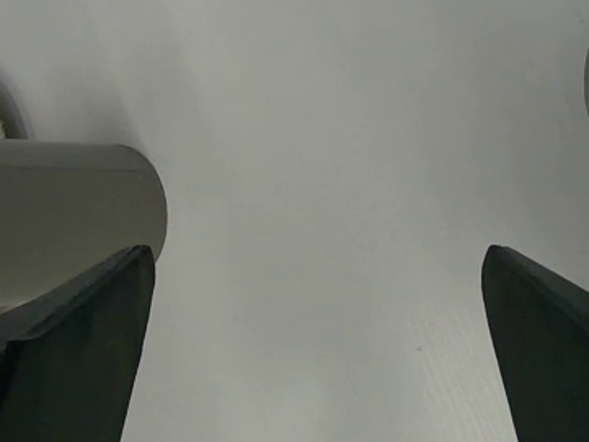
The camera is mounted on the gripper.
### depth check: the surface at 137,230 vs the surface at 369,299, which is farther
the surface at 137,230

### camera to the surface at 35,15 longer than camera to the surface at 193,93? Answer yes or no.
yes

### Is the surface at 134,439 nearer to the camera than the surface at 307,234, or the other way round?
the surface at 307,234

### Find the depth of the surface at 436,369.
0.35 m

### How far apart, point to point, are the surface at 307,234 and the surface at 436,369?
0.11 m

